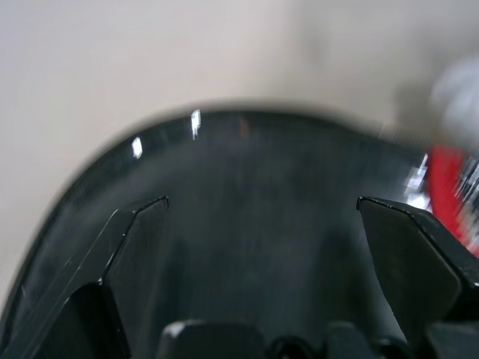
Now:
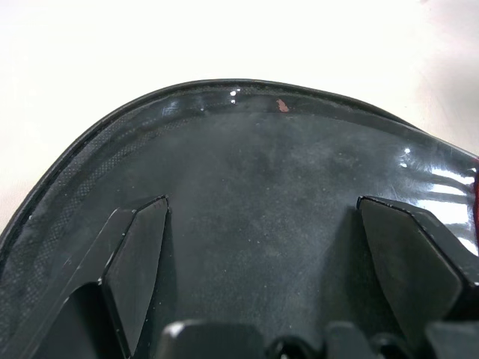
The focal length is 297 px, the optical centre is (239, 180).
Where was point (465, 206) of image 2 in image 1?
[424, 194]
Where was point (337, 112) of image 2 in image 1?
[301, 124]
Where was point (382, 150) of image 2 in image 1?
[346, 154]
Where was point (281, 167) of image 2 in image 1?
[257, 187]
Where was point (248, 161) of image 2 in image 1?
[226, 185]
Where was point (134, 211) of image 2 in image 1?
on the gripper
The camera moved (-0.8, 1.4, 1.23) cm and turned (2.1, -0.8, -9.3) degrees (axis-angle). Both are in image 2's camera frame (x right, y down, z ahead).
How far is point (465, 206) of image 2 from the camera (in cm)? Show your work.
Match in image 1: (424, 194)
Lens distortion: small
With the camera's turn undone = (424, 194) rotated by (-2.1, 0.8, 9.3) degrees = (425, 236)
Disparity in x = 425 - 465 = -40 px
Pixels from centre = 425 - 239 = 186 px
Depth = (focal length * move right - pixels from centre * move ahead) / disparity = (297 * (-0.8) - 186 * 1.23) / (-40) = (-237.6 - 228.78) / (-40) = -466.38 / (-40) = 11.7 cm
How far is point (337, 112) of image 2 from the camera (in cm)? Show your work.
Match in image 1: (301, 124)
Lens distortion: small
With the camera's turn undone = (301, 124) rotated by (-2.1, 0.8, 9.3) degrees = (312, 146)
Disparity in y = 146 - 112 = 34 px
Pixels from centre = 146 - 180 = -34 px
Depth = (focal length * move down - pixels from centre * move ahead) / disparity = (297 * 1.4 - (-34) * 1.23) / 34 = (415.8 - (-41.82)) / 34 = 457.62 / 34 = 13.5 cm
